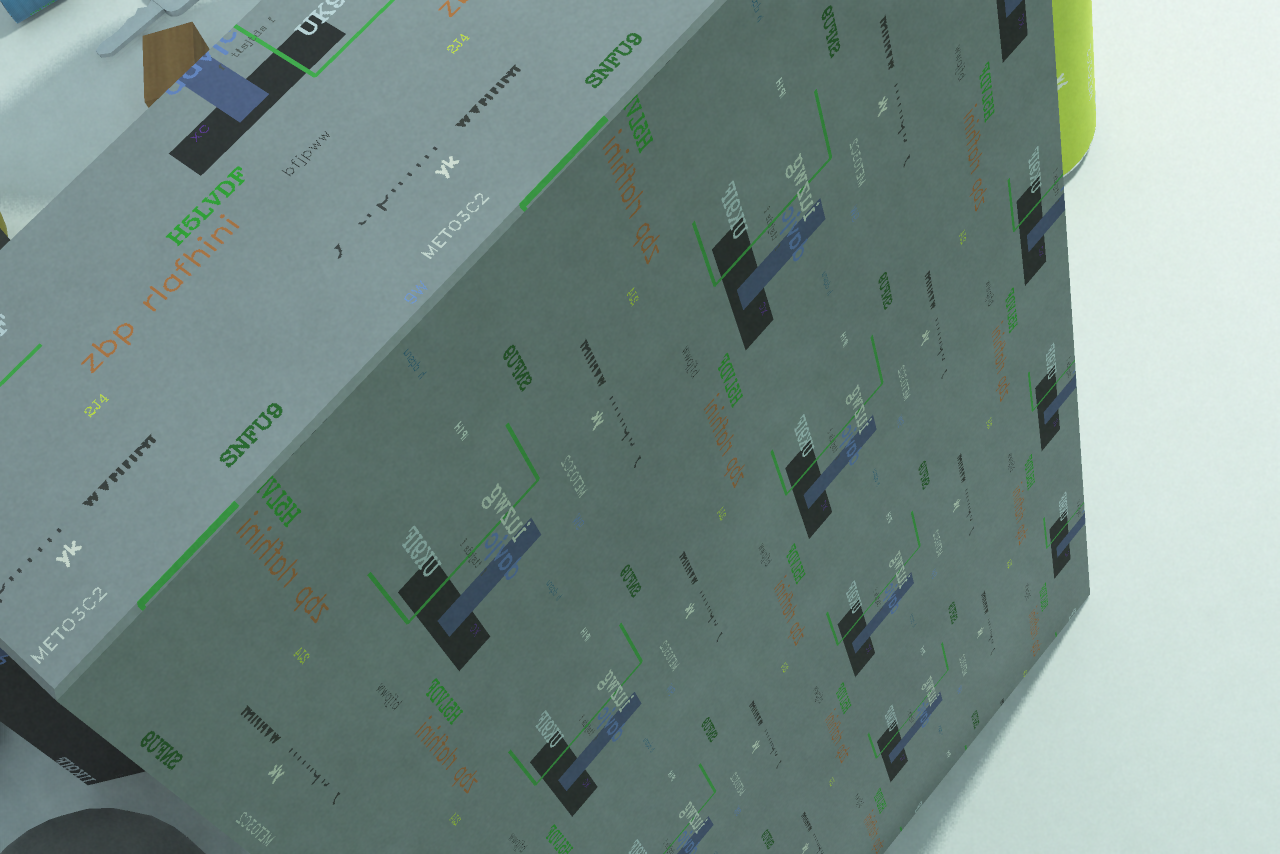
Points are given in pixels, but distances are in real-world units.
distance from the spot at (131, 636) to the spot at (1065, 88): 0.384 m
the spot at (1065, 88) camera range: 0.544 m
depth at the spot at (241, 47): 0.263 m
the spot at (328, 439) camera range: 0.233 m
